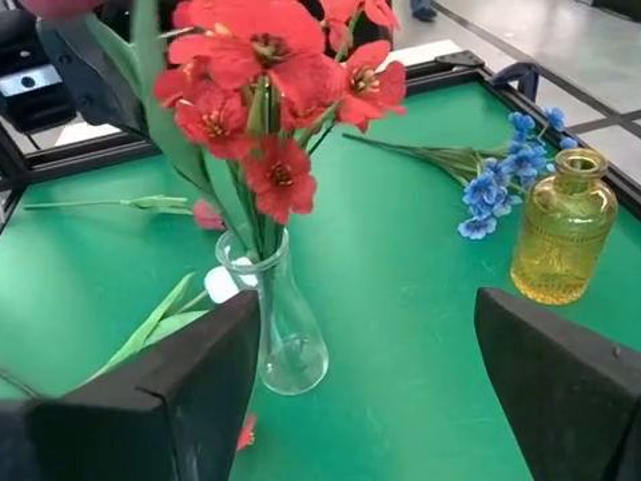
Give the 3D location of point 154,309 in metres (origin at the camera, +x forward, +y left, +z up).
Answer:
(0.436, 0.168, -0.070)

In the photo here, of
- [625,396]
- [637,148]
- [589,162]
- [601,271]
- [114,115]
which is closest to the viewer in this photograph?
[625,396]

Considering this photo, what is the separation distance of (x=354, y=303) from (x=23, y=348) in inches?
13.00

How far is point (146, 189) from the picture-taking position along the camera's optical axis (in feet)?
1.972

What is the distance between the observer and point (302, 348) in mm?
324

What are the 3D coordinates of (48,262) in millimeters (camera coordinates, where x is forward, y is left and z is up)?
(515, 327, -27)

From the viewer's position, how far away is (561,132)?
1.743 feet

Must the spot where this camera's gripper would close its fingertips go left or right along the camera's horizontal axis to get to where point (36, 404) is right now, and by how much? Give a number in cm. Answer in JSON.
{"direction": "left", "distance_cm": 3.4}

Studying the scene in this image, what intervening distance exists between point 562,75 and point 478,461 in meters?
2.882

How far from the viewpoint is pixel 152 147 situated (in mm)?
662

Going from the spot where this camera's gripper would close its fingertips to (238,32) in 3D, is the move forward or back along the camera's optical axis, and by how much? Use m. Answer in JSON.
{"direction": "forward", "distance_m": 0.037}

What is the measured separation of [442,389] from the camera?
0.334 metres

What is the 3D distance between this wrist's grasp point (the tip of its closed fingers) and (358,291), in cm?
30.9

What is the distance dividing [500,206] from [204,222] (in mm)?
327

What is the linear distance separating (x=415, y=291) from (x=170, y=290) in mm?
251

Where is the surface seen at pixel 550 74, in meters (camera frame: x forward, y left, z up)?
(2.597, -1.398, 1.009)

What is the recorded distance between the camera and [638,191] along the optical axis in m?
0.438

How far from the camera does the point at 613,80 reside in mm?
2444

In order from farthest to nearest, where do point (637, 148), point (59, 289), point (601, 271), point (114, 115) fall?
point (637, 148) → point (59, 289) → point (601, 271) → point (114, 115)

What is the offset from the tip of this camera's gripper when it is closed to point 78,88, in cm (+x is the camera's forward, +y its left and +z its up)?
(10.5, 13.2, 9.4)

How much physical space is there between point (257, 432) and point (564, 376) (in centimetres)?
29.9

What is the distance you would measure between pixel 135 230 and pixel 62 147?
0.278 metres

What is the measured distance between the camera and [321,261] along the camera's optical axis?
17.81 inches

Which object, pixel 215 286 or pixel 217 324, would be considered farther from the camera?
pixel 215 286

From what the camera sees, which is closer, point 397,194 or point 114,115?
point 114,115

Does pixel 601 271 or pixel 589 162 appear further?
pixel 601 271

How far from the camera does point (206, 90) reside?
15.7cm
